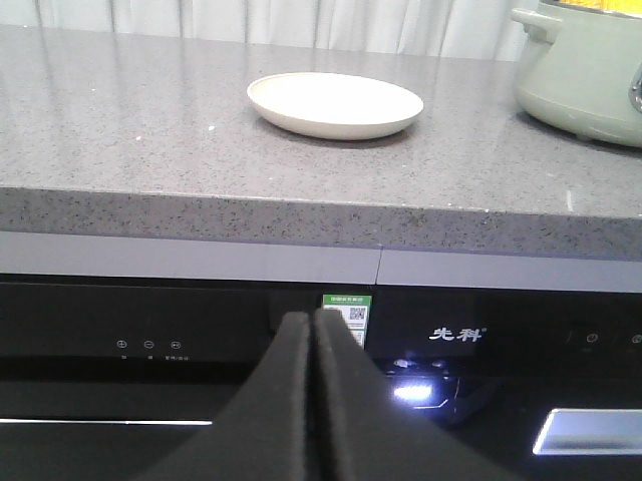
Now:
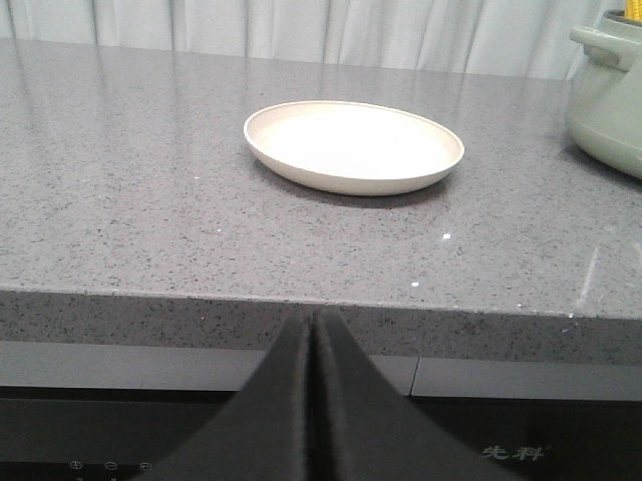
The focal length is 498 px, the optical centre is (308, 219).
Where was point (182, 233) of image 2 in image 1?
[203, 161]
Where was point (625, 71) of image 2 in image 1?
[551, 43]
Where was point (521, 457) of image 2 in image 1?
[463, 338]
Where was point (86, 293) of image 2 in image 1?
[139, 193]
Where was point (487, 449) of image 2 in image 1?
[436, 330]
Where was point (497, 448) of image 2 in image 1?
[444, 330]
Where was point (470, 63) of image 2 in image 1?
[444, 49]
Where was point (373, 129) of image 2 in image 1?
[353, 96]
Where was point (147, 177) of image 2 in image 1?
[173, 127]
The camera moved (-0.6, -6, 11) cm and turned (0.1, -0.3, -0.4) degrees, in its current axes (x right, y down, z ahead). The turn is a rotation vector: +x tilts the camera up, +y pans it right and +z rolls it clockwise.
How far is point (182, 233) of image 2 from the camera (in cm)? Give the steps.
In image 1: (203, 161)
Lens distortion: small
Corrected for the turn = (203, 161) rotated by (-0.1, 0.3, 0.4) degrees = (206, 161)
Disparity in y = 161 − 233 = -72 px
Pixels from centre = 161 − 219 = -58 px
Depth = (focal length × move down − pixels from centre × move ahead) / disparity = (498 × (-6) − (-58) × 11) / (-72) = (-2988 − (-638)) / (-72) = -2350 / (-72) = 32.6 cm
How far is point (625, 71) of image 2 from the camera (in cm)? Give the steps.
In image 1: (551, 43)
Lens distortion: small
Corrected for the turn = (551, 43) rotated by (-0.1, 0.3, 0.4) degrees = (555, 45)
Disparity in x = 555 − 625 = -70 px
Pixels from centre = 555 − 308 = 247 px
Depth = (focal length × move right − pixels from centre × move ahead) / disparity = (498 × (-0.6) − 247 × 11) / (-70) = (-298.8 − 2717) / (-70) = -3015.8 / (-70) = 43.1 cm
